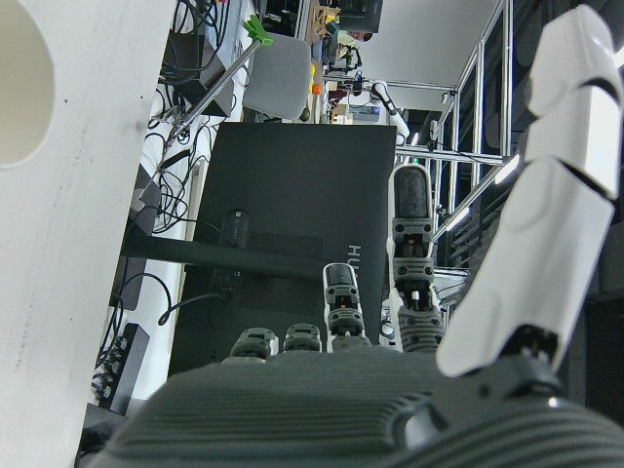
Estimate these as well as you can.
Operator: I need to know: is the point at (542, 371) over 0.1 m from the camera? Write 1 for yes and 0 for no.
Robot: 0
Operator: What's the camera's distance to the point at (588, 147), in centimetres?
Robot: 8 cm
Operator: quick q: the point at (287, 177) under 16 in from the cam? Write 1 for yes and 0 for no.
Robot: 0
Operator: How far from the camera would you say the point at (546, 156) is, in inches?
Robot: 3 in
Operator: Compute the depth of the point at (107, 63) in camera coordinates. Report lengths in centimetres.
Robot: 46 cm
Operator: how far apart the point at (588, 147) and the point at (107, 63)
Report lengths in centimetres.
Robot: 49 cm
